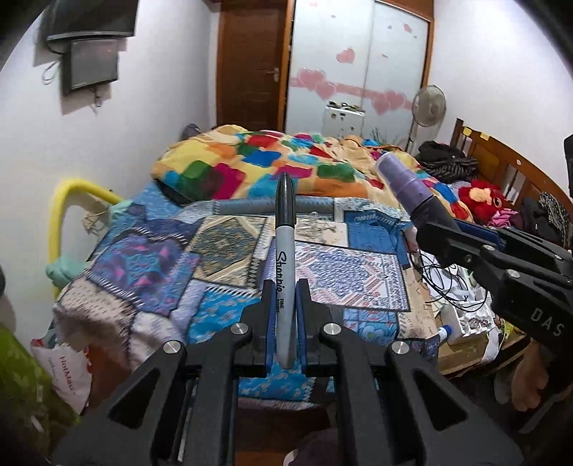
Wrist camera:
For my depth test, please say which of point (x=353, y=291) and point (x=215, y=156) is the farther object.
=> point (x=215, y=156)
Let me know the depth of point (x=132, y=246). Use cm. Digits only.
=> 43.7
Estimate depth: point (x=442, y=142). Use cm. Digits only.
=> 157.7
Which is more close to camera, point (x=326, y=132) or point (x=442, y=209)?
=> point (x=442, y=209)
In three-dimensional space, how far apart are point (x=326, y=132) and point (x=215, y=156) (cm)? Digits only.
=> 131.2
